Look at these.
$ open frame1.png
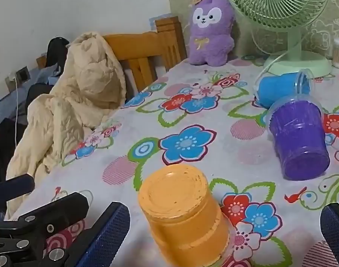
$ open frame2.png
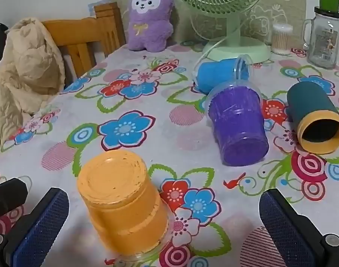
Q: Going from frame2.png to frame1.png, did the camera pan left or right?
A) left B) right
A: A
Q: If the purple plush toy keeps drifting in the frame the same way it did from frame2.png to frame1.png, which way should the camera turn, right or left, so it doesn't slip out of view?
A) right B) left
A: A
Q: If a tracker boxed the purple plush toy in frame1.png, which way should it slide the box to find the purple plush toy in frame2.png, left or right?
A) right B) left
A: B
